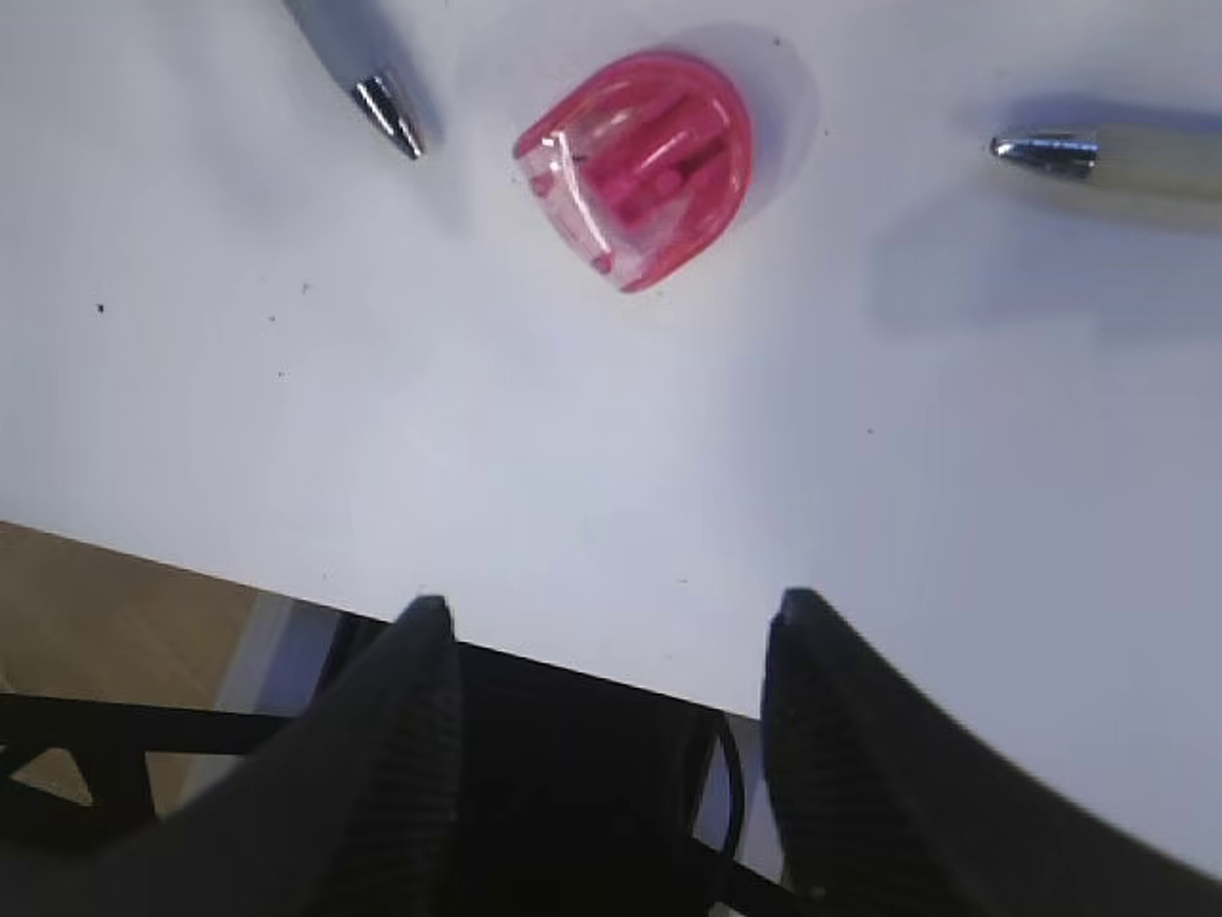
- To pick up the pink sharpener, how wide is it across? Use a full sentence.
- The real width of the pink sharpener is roughly 39 millimetres.
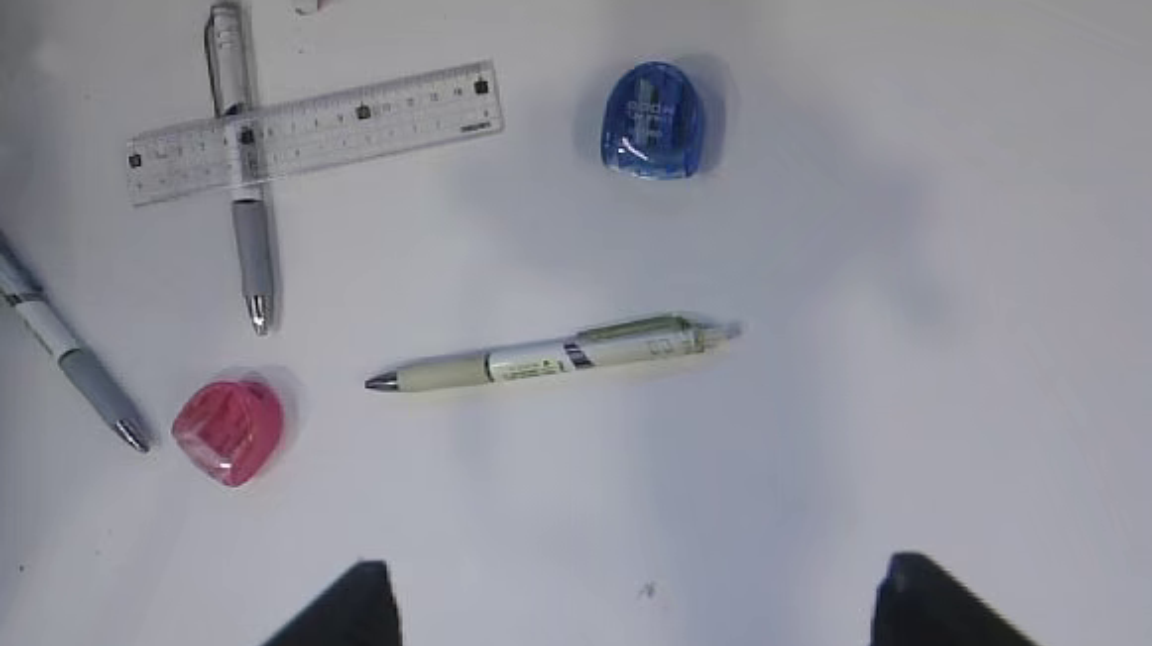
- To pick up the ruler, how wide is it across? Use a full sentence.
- The real width of the ruler is roughly 28 millimetres.
